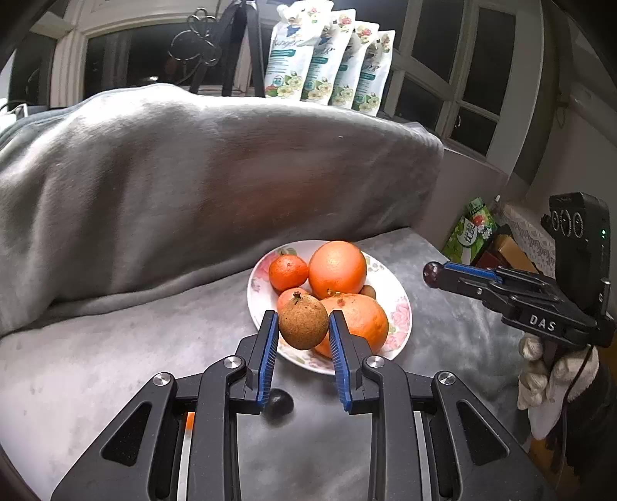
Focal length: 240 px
gripper aperture needed for the brown round fruit seen at [303, 319] in cm? 2.6
I need to know which of the flowered white plate and the brown round fruit seen at [303, 319] is farther from the camera. flowered white plate
